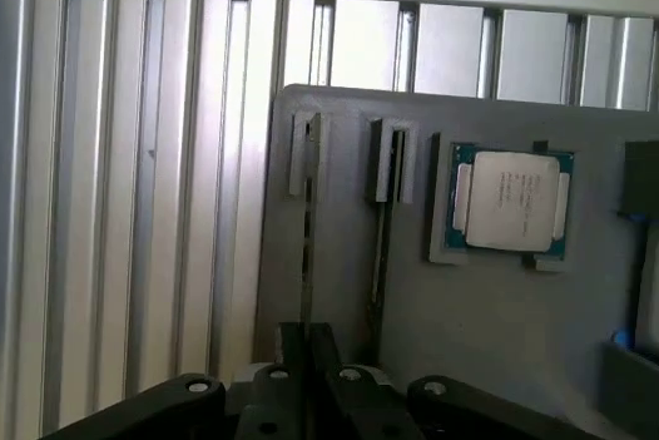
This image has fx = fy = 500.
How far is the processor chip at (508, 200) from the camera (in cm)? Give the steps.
Actual span ≈ 5.1 cm
Endpoints: (449, 195), (567, 205)
Span in pixels = √((567 − 449)² + (205 − 195)²) = 118 px
Distance from the camera = focal length × actual span ÷ span in pixels = 500 × 5.1 ÷ 118 = 21.6 cm
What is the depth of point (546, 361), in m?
0.226
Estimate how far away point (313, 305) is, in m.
0.227
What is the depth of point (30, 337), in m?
0.240
